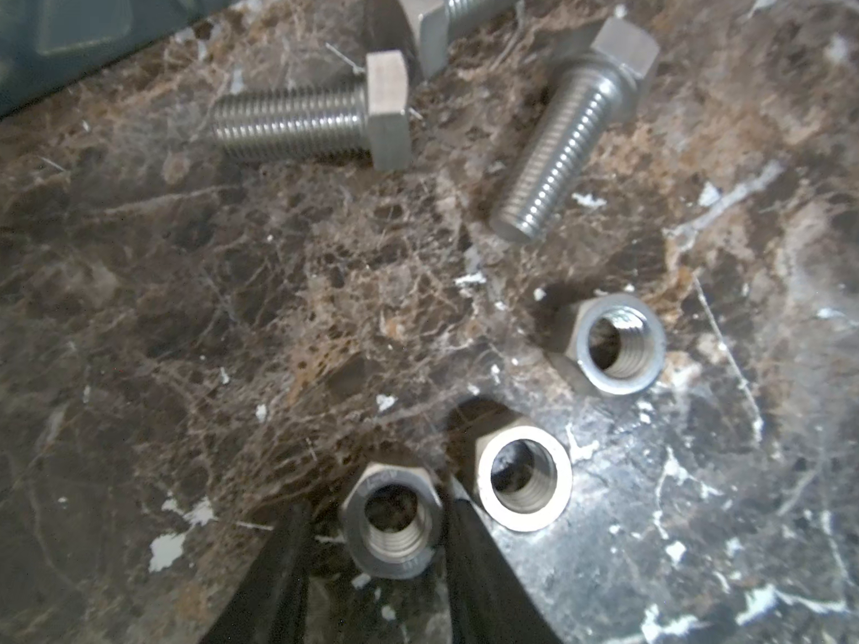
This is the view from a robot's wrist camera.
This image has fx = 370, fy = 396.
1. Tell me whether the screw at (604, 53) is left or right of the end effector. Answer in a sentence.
Relative to the end effector, the screw at (604, 53) falls on the right.
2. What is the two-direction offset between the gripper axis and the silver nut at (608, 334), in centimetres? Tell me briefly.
Go 6.5 centimetres right and 3.5 centimetres up.
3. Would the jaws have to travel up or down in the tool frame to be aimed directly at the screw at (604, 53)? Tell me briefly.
Go up.
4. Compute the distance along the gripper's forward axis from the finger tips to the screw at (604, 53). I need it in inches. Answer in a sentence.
Moving straight along its axis, the tool tip reaches the level of the screw at (604, 53) after 1.6 inches.
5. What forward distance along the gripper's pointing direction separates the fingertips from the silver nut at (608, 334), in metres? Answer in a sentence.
The remaining forward travel before the fingers are even with the silver nut at (608, 334) is 0.029 metres.
